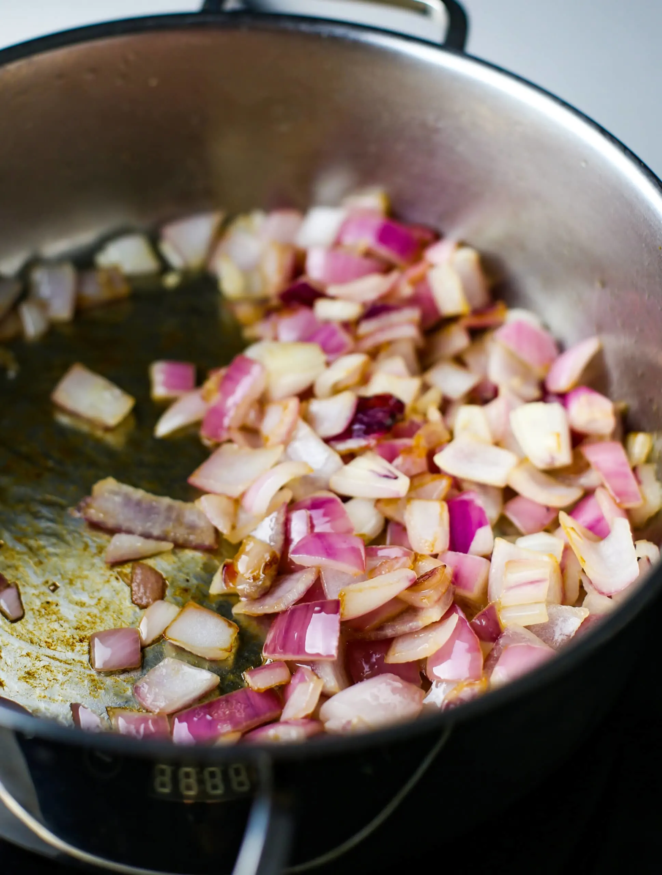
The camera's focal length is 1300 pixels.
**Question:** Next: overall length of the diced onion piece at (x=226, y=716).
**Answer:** About 1.0 inches, I think.

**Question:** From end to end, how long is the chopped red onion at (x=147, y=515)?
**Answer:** It comes to about 1.5 inches.

